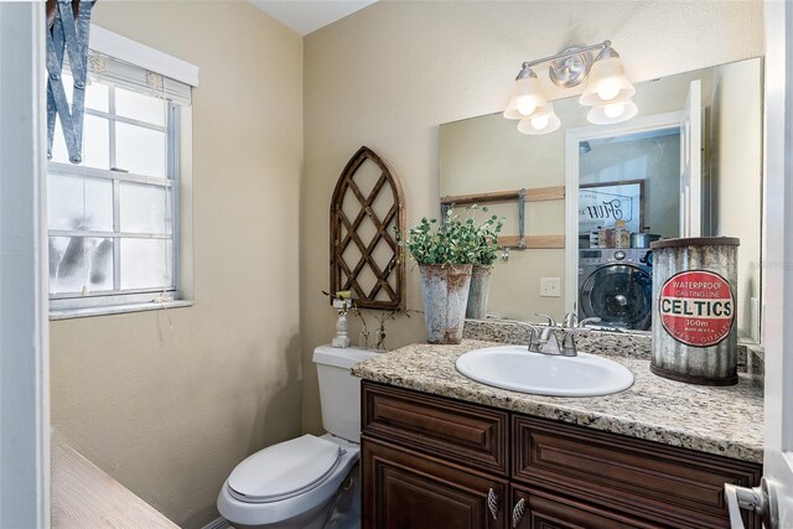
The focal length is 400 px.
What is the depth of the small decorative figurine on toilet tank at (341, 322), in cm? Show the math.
Endpoints: (342, 290), (339, 348)
Real span ≈ 28.8 cm
Span in the image = sqrt((342 - 339)^2 + (348 - 290)^2) = 58 px
Depth = focal length * real span / span in the image = 400 * 28.8 / 58 = 198.6 cm
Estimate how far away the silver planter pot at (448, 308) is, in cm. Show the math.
Endpoints: (445, 264), (445, 344)
Real span ≈ 31.7 cm
Span in the image = 344 - 264 = 80 px
Depth = focal length * real span / span in the image = 400 * 31.7 / 80 = 158.5 cm
